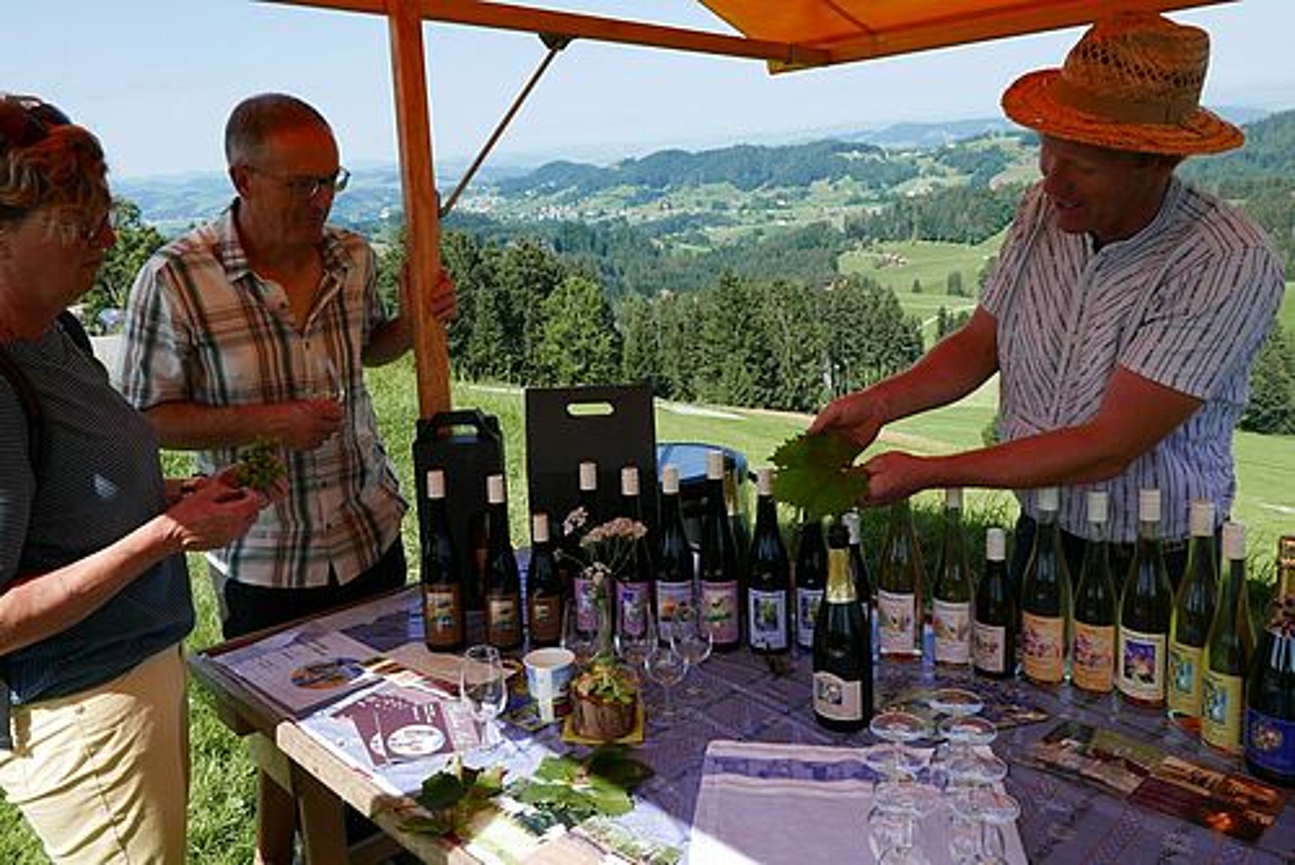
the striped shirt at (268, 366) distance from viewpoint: 2.4 m
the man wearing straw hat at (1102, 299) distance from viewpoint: 2.1 m
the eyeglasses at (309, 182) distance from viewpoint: 2.4 m
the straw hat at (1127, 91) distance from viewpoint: 2.0 m
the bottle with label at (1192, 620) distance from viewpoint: 1.8 m
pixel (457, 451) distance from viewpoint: 2.2 m
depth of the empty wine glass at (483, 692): 1.8 m
